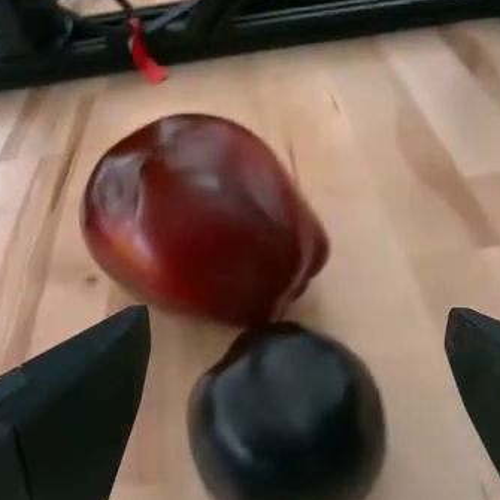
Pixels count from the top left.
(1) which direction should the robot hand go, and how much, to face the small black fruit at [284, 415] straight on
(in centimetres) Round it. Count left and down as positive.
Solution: (+0, +3)
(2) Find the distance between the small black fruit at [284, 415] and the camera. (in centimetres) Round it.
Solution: 13
